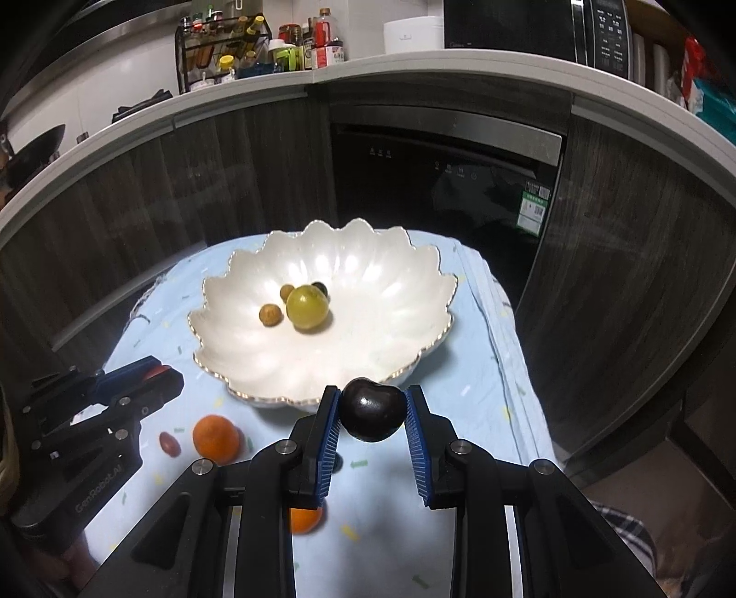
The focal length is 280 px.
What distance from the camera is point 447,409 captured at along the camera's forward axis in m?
0.24

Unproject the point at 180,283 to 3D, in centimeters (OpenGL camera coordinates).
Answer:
(-33.3, 5.9, -40.8)

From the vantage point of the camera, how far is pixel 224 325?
0.966ft

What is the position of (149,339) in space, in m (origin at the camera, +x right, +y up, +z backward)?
(-0.322, -0.032, -0.317)

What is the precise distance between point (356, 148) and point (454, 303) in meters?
0.51

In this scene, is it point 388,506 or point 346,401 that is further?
point 388,506

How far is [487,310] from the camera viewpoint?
0.33 m

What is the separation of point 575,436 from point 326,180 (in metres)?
0.96

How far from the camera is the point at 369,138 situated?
56.2cm

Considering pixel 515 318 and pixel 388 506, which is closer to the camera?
pixel 388 506

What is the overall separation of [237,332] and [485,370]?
27.8 centimetres

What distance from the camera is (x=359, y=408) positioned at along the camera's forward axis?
4.20 inches

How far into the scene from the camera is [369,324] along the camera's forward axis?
0.32 m

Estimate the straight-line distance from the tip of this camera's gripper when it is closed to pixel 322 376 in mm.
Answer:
153

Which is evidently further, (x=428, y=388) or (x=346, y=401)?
(x=428, y=388)

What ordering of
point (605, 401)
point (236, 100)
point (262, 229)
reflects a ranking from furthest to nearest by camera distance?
point (262, 229) → point (236, 100) → point (605, 401)

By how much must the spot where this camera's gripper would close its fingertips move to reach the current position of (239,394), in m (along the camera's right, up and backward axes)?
(-0.099, -0.020, -0.059)

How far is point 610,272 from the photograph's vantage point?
31.0 cm

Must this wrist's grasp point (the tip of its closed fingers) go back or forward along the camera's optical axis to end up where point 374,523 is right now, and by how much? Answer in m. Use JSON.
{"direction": "forward", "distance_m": 0.046}

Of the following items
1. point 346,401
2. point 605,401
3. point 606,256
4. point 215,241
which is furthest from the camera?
point 215,241

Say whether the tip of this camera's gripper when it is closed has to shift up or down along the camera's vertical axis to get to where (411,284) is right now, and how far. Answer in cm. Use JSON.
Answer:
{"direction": "up", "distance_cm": 7.5}

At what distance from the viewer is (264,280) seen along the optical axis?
365 mm

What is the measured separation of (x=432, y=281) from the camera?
12.04 inches

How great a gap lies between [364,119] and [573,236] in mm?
504

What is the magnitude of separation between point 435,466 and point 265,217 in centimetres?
79.2

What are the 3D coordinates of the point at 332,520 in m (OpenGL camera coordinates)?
(-0.031, -0.157, -0.177)

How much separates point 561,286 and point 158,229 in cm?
86.4
